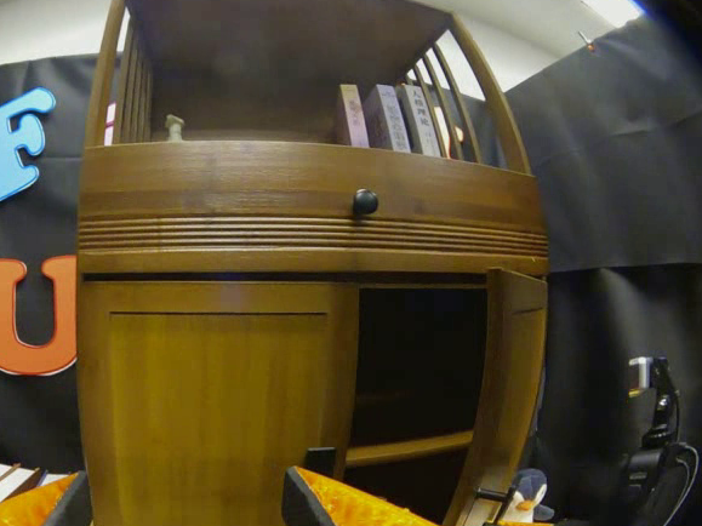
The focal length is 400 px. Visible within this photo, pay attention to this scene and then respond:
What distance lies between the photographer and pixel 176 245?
1.099 feet

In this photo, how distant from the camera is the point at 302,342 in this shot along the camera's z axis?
37.4 cm

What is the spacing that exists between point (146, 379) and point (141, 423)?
5.4cm

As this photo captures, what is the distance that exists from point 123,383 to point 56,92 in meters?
0.986

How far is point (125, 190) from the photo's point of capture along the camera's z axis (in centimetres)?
32.6

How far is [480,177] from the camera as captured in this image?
47.7cm

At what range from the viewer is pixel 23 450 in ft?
1.853

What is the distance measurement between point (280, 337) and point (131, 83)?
1.816ft

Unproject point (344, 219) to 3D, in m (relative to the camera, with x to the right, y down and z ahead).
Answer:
(-0.005, -0.050, 0.400)

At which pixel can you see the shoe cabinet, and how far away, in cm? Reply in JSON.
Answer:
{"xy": [310, 217], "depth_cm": 38.7}

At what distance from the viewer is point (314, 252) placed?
0.381 metres

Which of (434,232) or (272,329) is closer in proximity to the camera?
(272,329)

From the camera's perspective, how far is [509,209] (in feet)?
1.591

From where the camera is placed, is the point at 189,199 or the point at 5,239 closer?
the point at 189,199

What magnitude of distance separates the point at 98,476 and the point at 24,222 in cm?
73.3

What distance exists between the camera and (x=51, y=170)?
71.0 centimetres

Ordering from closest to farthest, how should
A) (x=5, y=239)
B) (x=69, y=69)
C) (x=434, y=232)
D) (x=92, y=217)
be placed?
(x=92, y=217)
(x=434, y=232)
(x=5, y=239)
(x=69, y=69)

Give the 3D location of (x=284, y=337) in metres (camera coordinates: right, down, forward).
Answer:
(-0.063, 0.082, 0.367)
